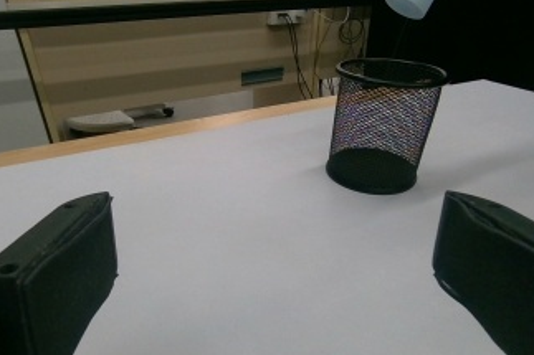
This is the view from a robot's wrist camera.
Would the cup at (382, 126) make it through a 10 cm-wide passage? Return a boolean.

true

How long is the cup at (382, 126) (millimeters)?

125 mm

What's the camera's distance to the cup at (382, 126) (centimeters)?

28.6 cm

